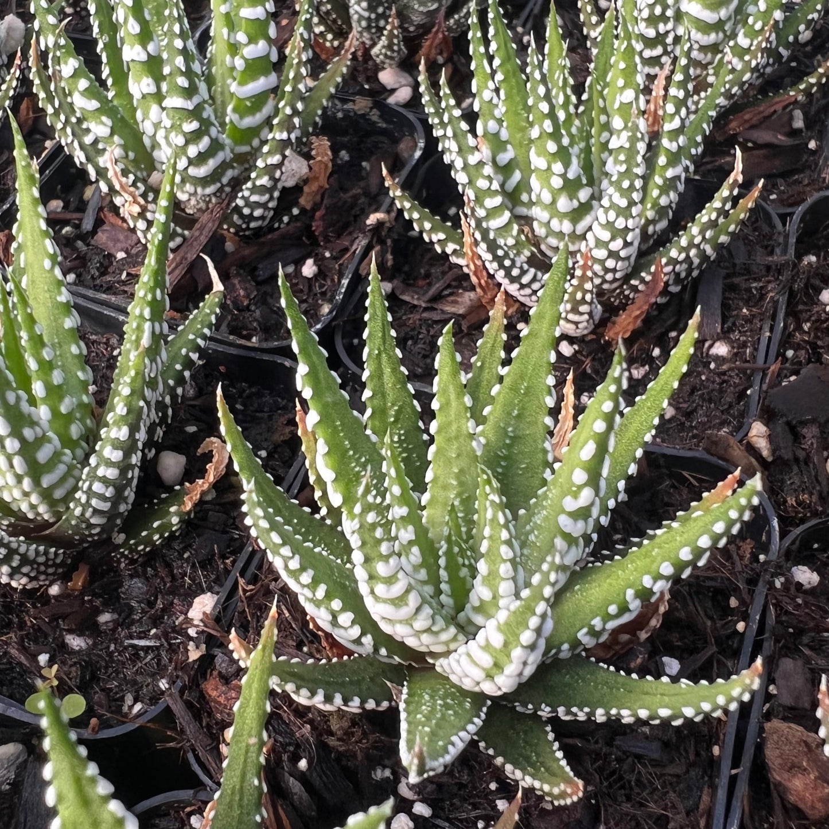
<question>Estimate the distance from the camera to the cluster of succulents at (479, 547). Report lengths in cm.</question>
<answer>It's 20.3 cm away.</answer>
<question>For this image, determine the depth of the pointed succulent leaf at (126, 394). Report lengths in cm.</question>
<answer>Looks like 22.7 cm.</answer>
<question>Find the distance between point (571, 676) and the camera. Report lengths in cm.</question>
<answer>About 20.4 cm from the camera.</answer>
<question>Tell me the distance from the viewpoint to point (591, 485). Report lengths in cm.</question>
<answer>Depth: 19.3 cm.</answer>
<question>Quick check: how far is the cluster of succulents at (479, 547) from the pointed succulent leaf at (126, 394)? Report lengths in cm.</question>
<answer>7.1 cm</answer>
<question>I'm wondering how far point (571, 676) is from point (591, 485). Report lengths in cm.</question>
<answer>About 3.3 cm apart.</answer>
